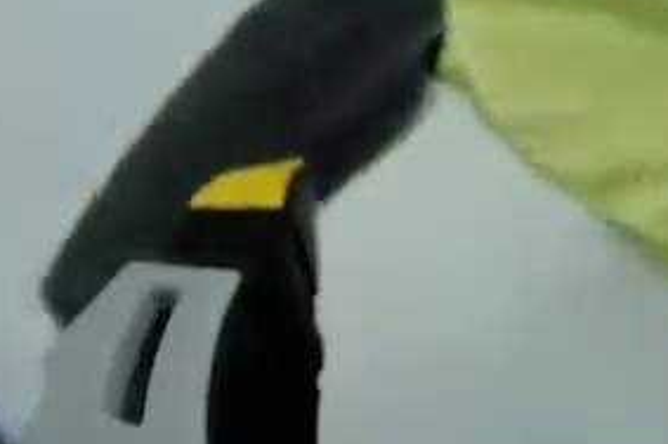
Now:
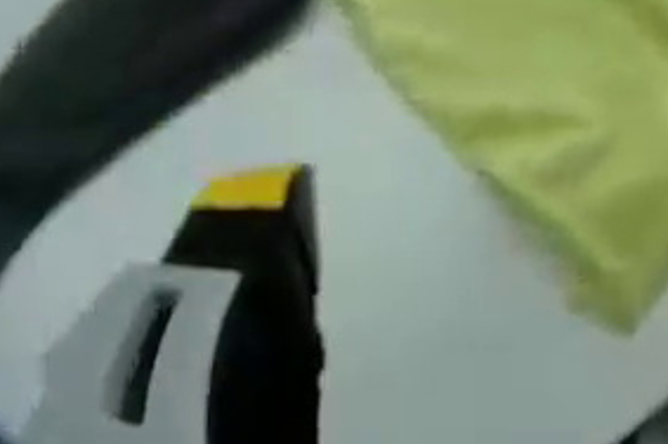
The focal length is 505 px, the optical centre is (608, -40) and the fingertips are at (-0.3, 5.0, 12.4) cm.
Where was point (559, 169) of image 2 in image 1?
out of view
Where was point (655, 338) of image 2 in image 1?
out of view
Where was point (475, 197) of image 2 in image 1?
[605, 241]
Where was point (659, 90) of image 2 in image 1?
out of view
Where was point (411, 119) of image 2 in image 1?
[538, 182]
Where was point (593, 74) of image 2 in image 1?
out of view
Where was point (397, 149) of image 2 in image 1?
[532, 212]
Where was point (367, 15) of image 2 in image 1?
[484, 95]
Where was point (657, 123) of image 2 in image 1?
out of view
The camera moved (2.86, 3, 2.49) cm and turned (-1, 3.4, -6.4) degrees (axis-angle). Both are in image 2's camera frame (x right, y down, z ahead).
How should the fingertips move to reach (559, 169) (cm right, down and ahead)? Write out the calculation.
Same point in image 1: out of view, so can't triangulate
Depth by eye ≈ 20.1 cm
Right of the camera ≈ -2.1 cm
Down from the camera ≈ 8.9 cm
Offset = (right, down, depth) - fingertips = (-2.1, 8.9, 20.1) - (-0.3, 5.0, 12.4) = (-1.8, 3.9, 7.7) cm
Would the fingertips close on that exact spot? no
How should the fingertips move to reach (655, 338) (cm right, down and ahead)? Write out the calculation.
Same point in image 1: out of view, so can't triangulate
Depth by eye ≈ 16.2 cm
Right of the camera ≈ 1.9 cm
Down from the camera ≈ 15.4 cm
Offset = (right, down, depth) - fingertips = (1.9, 15.4, 16.2) - (-0.3, 5.0, 12.4) = (2.2, 10.4, 3.8) cm
Would the fingertips close on that exact spot? no
